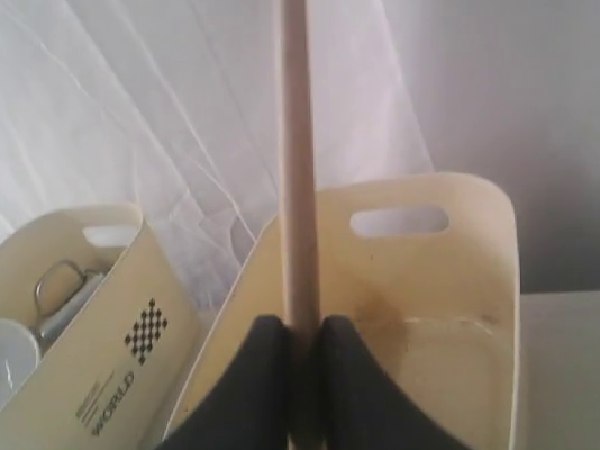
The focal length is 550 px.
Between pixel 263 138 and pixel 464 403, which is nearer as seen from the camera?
pixel 464 403

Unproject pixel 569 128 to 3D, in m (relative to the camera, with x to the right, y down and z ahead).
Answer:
(0.207, -0.074, 0.429)

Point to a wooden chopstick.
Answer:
[296, 143]

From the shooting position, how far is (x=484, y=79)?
423 mm

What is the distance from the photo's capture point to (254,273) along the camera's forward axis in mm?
382

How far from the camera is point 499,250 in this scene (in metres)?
0.388

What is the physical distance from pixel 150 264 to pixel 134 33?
0.206 m

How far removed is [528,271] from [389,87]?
0.224m

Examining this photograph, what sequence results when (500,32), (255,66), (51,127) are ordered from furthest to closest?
(51,127) > (255,66) > (500,32)

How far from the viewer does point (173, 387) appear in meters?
0.517

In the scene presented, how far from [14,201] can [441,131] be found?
1.801 feet

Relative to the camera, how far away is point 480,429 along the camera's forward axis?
398mm

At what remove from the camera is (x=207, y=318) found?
1.882ft

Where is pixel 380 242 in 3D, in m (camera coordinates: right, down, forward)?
(0.065, 0.014, 0.451)

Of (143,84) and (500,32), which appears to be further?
(143,84)

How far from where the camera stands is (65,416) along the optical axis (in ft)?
1.338

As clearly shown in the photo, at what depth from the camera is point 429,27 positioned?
1.345 feet

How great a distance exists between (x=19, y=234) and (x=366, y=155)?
345 mm
